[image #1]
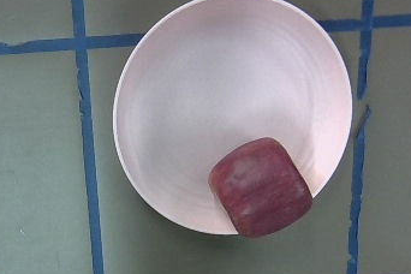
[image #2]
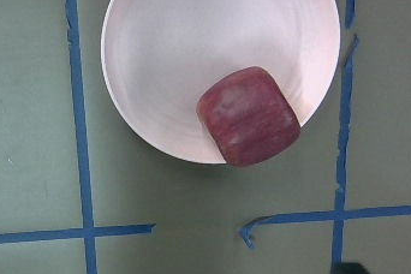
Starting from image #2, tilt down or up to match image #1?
up
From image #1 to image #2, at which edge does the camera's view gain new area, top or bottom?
bottom
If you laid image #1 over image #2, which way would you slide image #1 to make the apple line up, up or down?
up
